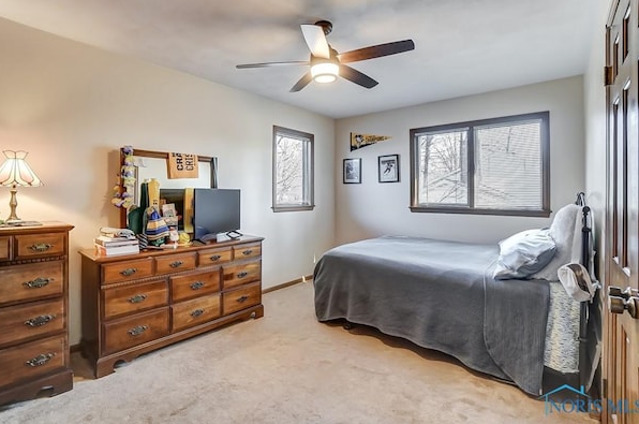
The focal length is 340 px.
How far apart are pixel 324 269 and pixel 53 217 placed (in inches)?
92.5

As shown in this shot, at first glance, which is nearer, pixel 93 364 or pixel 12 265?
pixel 12 265

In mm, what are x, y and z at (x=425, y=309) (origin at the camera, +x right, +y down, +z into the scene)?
(852, 787, 2728)

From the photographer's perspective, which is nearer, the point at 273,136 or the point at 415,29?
the point at 415,29

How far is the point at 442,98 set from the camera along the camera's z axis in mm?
4344

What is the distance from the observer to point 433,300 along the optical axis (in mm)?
2696

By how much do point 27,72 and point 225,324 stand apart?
2631 millimetres

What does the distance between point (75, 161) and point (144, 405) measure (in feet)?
6.42

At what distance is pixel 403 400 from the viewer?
7.03ft

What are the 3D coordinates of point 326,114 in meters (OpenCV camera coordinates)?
(0.11, -1.52, 5.20)

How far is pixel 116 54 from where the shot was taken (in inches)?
115

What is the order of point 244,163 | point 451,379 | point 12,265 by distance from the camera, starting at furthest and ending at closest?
1. point 244,163
2. point 451,379
3. point 12,265

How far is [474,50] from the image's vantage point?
9.59 feet

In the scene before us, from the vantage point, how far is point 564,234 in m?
2.33

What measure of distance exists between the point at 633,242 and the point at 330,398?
1.80 metres

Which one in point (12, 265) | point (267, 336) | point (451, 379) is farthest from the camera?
point (267, 336)

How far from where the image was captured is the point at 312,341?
9.79 ft

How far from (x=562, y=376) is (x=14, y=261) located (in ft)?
11.7

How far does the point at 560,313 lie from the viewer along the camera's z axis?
218cm

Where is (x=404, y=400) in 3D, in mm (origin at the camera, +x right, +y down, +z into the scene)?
(539, 1194, 2144)

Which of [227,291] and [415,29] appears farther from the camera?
[227,291]

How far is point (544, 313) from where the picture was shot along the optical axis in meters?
2.22

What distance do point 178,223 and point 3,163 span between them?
1354 mm
